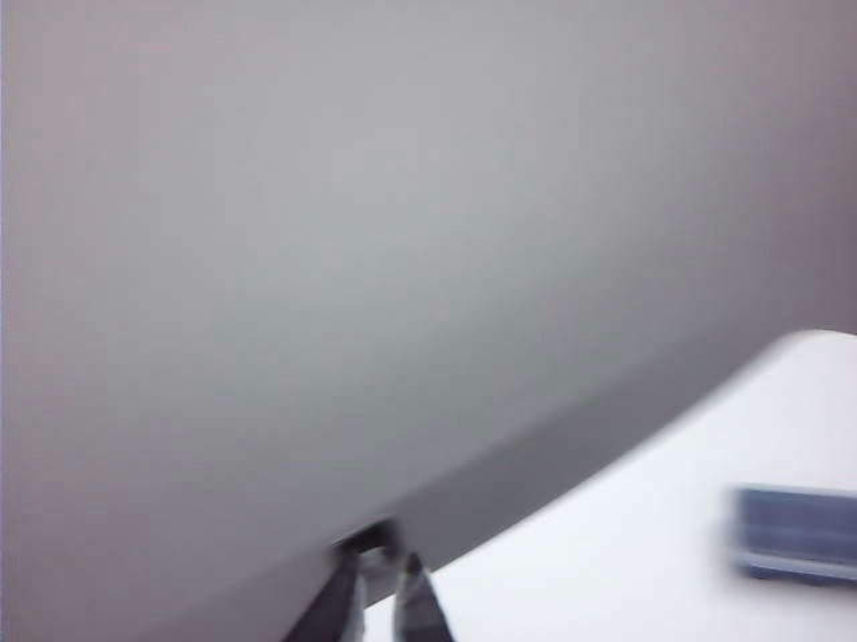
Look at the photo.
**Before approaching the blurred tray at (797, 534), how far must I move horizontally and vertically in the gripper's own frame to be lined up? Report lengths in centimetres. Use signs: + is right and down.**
(25.2, 25.1)

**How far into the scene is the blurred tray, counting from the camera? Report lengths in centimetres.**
41.9

